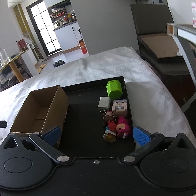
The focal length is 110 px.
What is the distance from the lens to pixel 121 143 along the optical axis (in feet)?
0.813

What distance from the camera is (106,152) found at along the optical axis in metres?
0.241

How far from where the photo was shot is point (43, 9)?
2017 millimetres

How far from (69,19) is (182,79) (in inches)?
109.03

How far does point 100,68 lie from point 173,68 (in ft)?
1.182

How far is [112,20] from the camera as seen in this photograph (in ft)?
4.019

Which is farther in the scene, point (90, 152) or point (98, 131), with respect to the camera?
point (98, 131)

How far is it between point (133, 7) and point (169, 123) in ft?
2.524

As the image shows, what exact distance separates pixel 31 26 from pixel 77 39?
4.891 feet

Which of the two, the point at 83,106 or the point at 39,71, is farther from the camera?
the point at 39,71

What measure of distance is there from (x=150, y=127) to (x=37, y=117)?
0.389 metres

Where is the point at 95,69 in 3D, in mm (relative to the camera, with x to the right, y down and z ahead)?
(-12, -144, 557)

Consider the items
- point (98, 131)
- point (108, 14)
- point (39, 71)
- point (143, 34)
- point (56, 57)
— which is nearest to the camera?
point (98, 131)

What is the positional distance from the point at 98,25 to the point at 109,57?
0.985 m

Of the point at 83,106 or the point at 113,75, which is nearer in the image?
the point at 83,106

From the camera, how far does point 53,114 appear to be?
28.6 centimetres

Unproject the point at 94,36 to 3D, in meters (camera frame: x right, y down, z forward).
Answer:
(-0.050, -0.838, 1.370)

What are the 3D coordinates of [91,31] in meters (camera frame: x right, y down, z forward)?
(-0.088, -0.895, 1.320)

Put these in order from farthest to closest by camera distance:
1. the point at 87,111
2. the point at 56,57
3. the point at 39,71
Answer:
the point at 56,57
the point at 39,71
the point at 87,111

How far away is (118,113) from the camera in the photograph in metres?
0.286

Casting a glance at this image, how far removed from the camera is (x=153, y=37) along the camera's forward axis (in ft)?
1.998

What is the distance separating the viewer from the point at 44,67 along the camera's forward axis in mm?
2246

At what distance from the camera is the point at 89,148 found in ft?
0.847
